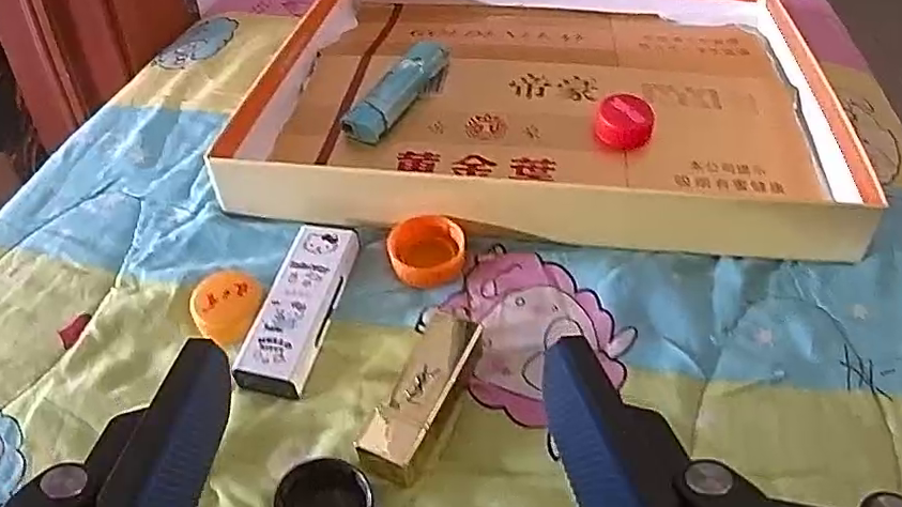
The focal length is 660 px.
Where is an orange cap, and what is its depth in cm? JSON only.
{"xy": [425, 245], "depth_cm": 27.0}
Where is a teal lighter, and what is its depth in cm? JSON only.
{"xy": [400, 86], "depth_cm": 34.4}
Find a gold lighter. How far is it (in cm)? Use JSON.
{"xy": [407, 424], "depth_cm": 19.3}
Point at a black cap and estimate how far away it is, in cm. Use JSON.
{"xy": [323, 501], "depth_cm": 18.2}
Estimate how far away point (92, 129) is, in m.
0.38
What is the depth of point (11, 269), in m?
0.28
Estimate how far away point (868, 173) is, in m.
0.23
